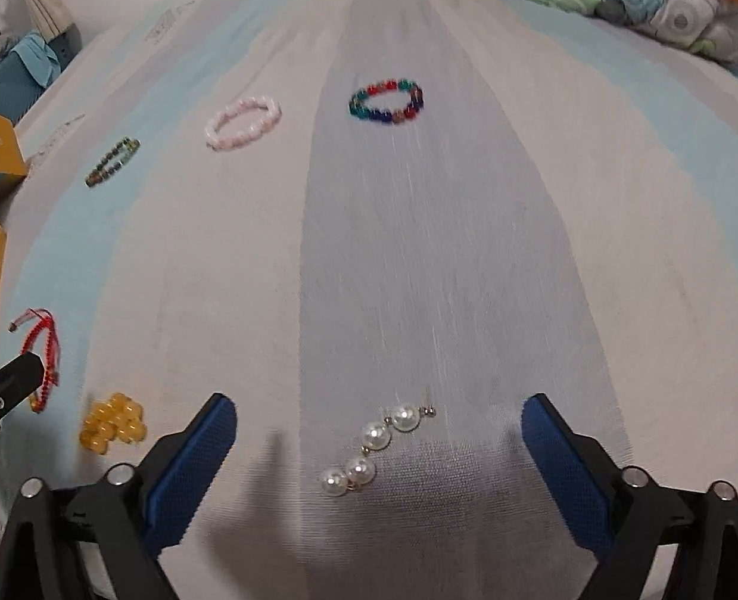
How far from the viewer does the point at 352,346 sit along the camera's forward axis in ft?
0.549

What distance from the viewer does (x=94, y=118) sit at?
1.359 feet

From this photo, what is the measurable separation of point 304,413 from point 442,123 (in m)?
0.219

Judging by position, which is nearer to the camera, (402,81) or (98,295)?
(98,295)

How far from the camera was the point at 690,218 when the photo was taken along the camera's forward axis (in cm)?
17.6

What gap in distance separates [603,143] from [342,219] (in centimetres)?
20.8

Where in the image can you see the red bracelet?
(41, 355)

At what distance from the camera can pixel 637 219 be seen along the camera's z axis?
0.182 m

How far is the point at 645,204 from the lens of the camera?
0.187 m

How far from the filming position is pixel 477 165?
0.218 m

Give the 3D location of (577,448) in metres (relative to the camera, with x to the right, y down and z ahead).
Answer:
(0.053, 0.038, 0.077)

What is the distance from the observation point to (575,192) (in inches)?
7.81

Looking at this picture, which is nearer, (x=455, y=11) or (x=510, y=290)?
(x=510, y=290)

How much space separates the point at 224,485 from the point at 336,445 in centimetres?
5.6

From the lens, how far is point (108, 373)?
6.87 inches

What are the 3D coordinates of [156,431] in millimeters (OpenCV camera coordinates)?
(-108, 66, 155)

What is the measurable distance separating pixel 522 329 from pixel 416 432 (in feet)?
0.224

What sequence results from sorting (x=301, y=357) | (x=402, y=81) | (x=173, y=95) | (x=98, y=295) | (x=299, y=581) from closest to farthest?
(x=299, y=581)
(x=301, y=357)
(x=98, y=295)
(x=402, y=81)
(x=173, y=95)
